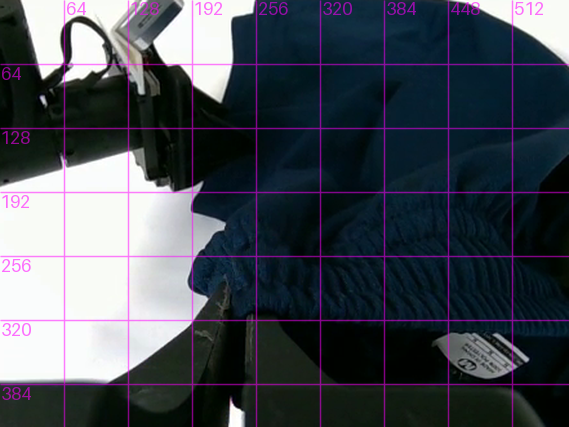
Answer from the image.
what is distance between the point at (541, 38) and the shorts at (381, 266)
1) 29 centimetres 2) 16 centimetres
1) 29 centimetres
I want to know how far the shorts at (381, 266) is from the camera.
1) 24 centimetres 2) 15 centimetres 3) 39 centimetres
2) 15 centimetres
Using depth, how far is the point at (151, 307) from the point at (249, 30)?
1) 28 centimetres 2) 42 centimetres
1) 28 centimetres
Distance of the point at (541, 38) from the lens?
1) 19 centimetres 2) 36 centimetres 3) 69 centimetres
2) 36 centimetres
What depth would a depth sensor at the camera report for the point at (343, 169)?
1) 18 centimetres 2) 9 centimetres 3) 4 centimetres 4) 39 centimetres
4) 39 centimetres
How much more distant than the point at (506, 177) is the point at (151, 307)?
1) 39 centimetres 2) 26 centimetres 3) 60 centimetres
2) 26 centimetres
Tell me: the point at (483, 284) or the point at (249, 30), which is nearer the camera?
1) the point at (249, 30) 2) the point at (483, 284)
2) the point at (483, 284)
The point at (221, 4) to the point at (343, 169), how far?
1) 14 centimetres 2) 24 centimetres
2) 24 centimetres
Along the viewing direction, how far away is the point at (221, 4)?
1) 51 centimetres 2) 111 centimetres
1) 51 centimetres
